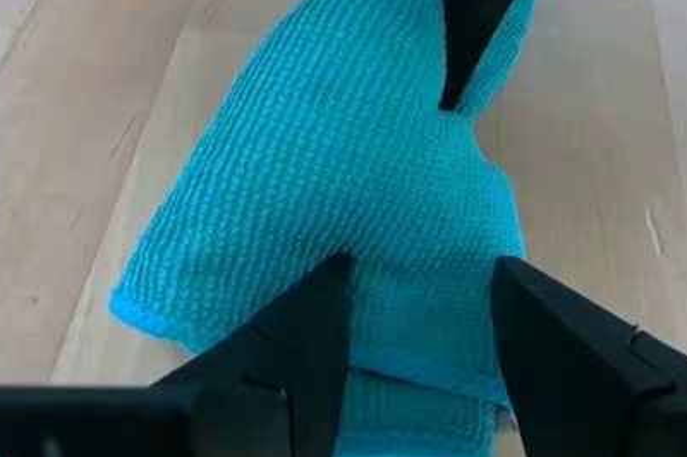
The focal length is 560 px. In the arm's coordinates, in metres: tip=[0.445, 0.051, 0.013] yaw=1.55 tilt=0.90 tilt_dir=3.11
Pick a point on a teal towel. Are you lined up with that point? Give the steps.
Teal towel: at (334, 167)
Going straight down, the gripper lands at: (425, 284)
Gap right in the picture ≈ -0.017 m
Gap up in the picture ≈ 0.017 m
Picture right, in the arm's axes = (cos(yaw), sin(yaw)) = (cos(1.55), sin(1.55)) = (0.021, 1.000)
Picture up, in the arm's axes = (-sin(yaw), cos(yaw)) = (-1.000, 0.021)
Move = gap right × picture right + gap up × picture up = -0.017 × (0.021, 1.000) + 0.017 × (-1.000, 0.021) = (-0.017, -0.017) m
New position = tip + move = (0.445, 0.051) + (-0.017, -0.017) = (0.428, 0.034) m
Length of the move = √((-0.017)² + (-0.017)²) = 0.024 m
Lined up (within 0.02 m)? 0.024 ≥ 0.02, so no
